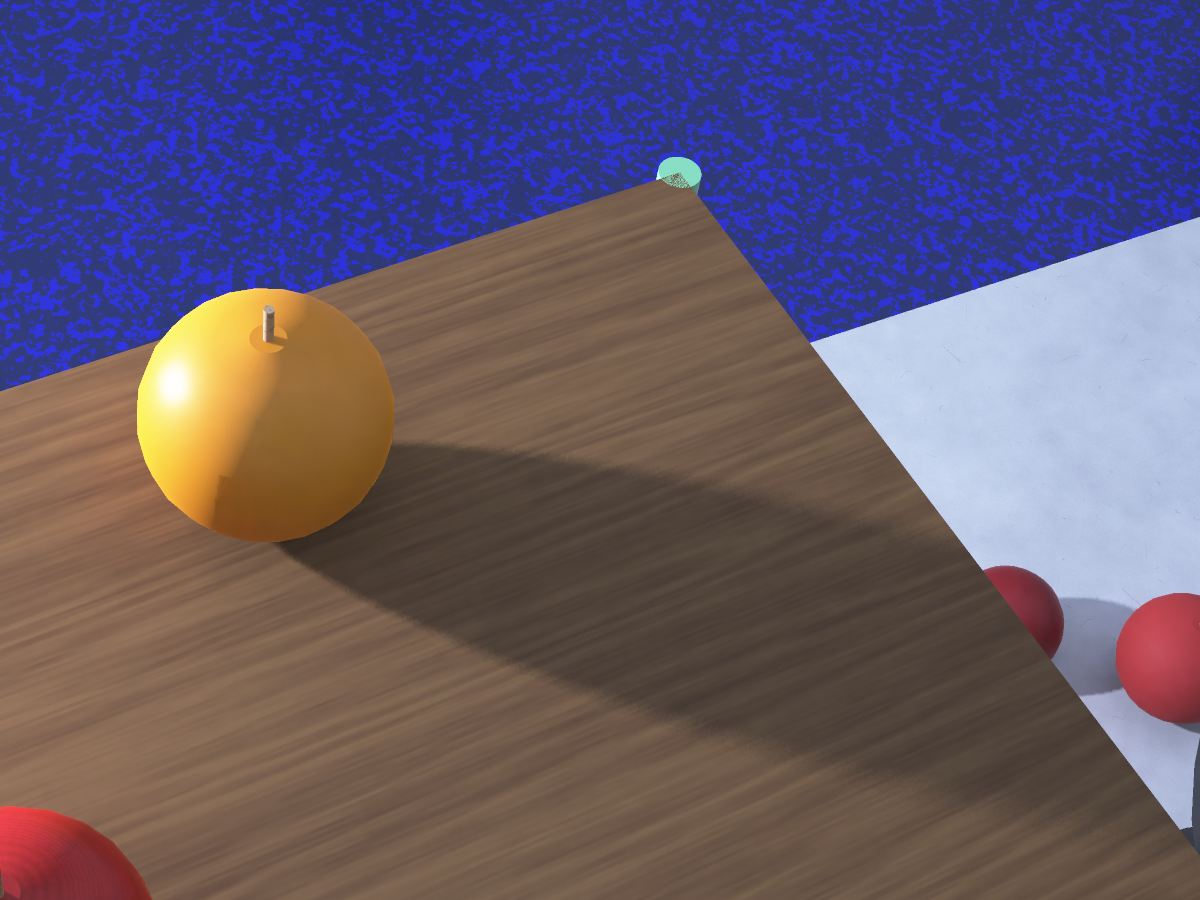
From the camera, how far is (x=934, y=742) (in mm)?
570

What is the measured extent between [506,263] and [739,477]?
3.59 inches

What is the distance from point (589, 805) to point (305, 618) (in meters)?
0.082

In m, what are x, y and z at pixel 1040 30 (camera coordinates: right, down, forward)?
(0.533, -0.507, 2.893)

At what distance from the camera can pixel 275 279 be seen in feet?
8.184

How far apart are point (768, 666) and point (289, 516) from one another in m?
0.121

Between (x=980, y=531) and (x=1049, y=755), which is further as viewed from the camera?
(x=980, y=531)

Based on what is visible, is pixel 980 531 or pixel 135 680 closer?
pixel 135 680

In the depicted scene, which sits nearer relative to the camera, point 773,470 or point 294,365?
point 294,365

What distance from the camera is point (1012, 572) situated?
3.844ft

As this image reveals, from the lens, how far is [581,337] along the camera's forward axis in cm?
63.5

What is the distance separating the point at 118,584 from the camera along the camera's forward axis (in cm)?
56.8

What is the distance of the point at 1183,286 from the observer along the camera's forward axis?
4.541 feet

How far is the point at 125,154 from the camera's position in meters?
2.578

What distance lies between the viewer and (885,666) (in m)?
0.581

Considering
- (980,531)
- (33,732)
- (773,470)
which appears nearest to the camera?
(33,732)

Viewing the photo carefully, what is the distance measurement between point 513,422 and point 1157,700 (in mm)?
635

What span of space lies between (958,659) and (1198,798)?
18.17 inches

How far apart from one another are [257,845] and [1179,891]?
21.1 centimetres

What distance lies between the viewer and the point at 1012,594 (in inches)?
45.67

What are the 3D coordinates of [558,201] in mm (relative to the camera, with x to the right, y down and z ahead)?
(-45, -272, 2615)

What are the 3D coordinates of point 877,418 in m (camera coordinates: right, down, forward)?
(0.150, -0.017, 1.293)

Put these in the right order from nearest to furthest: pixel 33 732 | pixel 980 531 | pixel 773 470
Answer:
pixel 33 732
pixel 773 470
pixel 980 531
